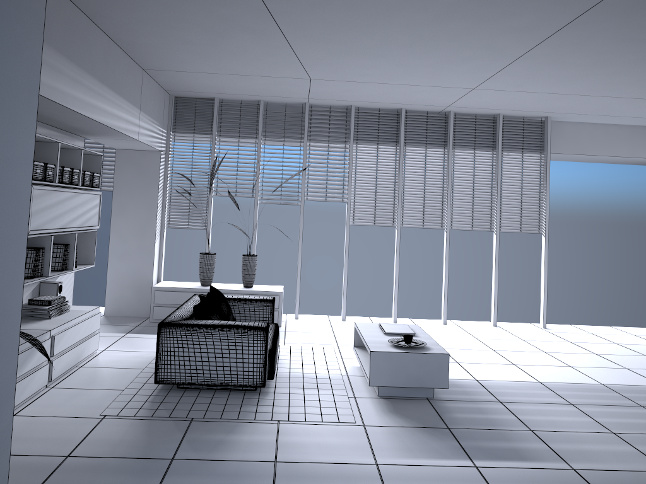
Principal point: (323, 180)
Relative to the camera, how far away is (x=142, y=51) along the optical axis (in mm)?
5705

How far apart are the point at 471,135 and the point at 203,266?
425cm

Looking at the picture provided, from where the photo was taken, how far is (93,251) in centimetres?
610

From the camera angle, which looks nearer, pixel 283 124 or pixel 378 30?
pixel 378 30

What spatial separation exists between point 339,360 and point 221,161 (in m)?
3.10

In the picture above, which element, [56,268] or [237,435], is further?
[56,268]

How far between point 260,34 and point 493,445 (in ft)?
12.2

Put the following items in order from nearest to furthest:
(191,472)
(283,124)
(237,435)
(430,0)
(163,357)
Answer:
(191,472) → (237,435) → (430,0) → (163,357) → (283,124)

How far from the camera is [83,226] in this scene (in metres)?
5.68

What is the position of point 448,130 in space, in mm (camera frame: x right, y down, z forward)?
(1823, -721, 8094)

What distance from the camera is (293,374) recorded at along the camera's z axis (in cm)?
509

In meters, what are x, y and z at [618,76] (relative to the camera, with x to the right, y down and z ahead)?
(3.08, -1.08, 5.80)

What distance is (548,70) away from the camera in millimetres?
5689

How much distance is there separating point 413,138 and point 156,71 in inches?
145

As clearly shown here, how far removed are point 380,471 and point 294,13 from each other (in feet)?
10.8

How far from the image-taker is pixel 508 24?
175 inches

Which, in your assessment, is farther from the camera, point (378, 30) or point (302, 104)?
point (302, 104)

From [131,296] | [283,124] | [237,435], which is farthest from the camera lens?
[283,124]

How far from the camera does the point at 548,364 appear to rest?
5886mm

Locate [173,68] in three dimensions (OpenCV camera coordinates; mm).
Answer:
(-1702, -1277, 6344)

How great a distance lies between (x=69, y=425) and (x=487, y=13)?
4148mm

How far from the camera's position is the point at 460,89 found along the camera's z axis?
263 inches

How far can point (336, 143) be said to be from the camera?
26.4ft
